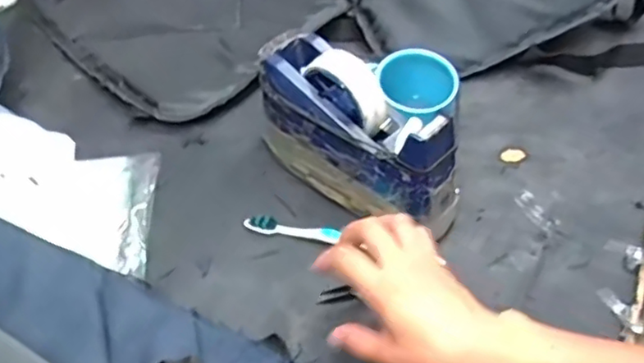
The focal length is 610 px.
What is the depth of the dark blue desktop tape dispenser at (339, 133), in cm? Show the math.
Endpoints: (258, 76), (458, 201)
Actual size ≈ 21.3 cm
Size in pixels = √((458 - 258)² + (201 - 76)²) = 236 px
Depth = focal length × actual size / size in pixels = 610 × 21.3 / 236 = 55.1 cm
